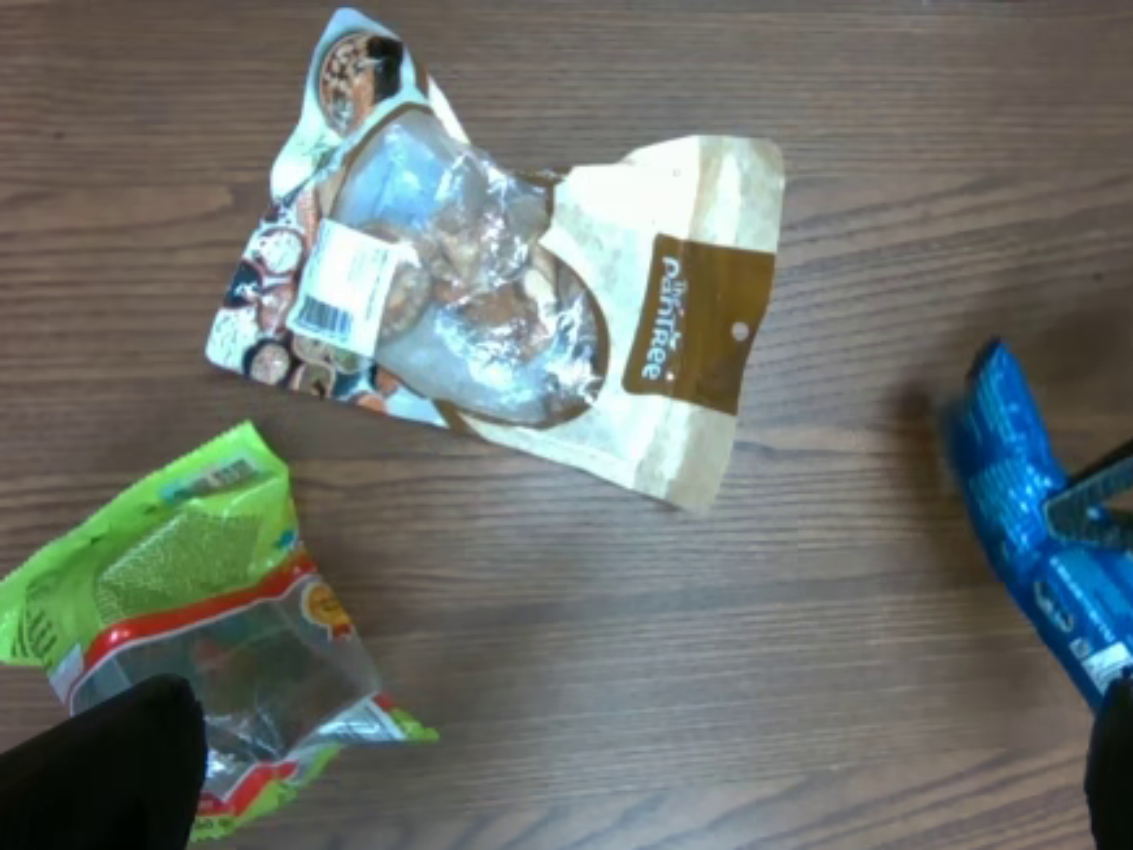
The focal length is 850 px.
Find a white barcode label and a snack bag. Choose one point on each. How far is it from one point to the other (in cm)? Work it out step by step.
White barcode label: pixel (333, 318), depth ≈ 34.3 cm
Snack bag: pixel (513, 308), depth ≈ 35.5 cm
Offset across the image ≈ 7.2 cm
Depth offset = 35.5 - 34.3 = 1.2 cm
Straight-line distance = sqrt(offset across the image^2 + depth offset^2) = sqrt(7.2^2 + 1.2^2) = 7.3 cm
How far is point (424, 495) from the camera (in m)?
0.374
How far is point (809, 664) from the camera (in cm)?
39.7
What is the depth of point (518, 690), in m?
0.376
